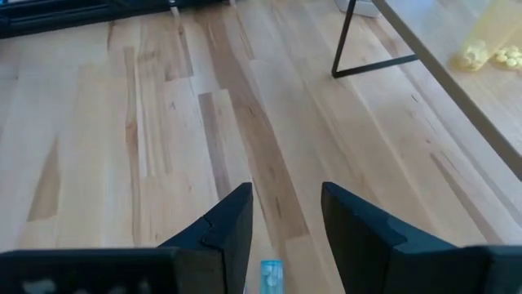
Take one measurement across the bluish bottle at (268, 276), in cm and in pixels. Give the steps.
Actual size ≈ 2.2 cm
Edges: (260, 276), (283, 276)
Size in pixels = 283 - 260 = 23 px
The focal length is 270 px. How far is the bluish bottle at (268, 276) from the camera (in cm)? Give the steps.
Depth = focal length · actual size / size in pixels = 270 · 2.2 / 23 = 25.8 cm
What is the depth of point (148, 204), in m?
0.301
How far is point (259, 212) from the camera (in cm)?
29.6
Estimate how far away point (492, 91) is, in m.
0.192
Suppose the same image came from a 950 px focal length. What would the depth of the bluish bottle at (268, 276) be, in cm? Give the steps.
Depth = focal length · actual size / size in pixels = 950 · 2.2 / 23 = 90.9 cm
